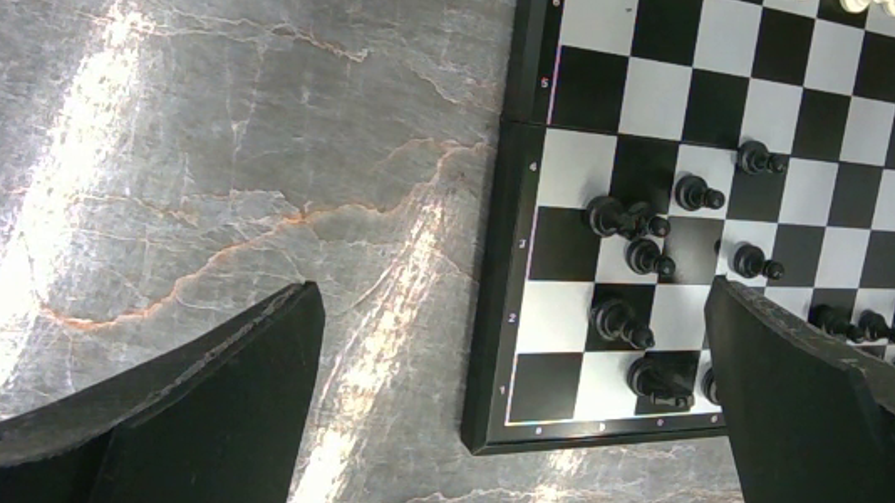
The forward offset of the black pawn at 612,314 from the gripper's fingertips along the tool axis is 8.4 cm.
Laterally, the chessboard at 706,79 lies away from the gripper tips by 8.3 cm right.
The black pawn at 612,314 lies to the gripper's right.
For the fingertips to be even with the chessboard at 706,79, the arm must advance 16.3 cm.
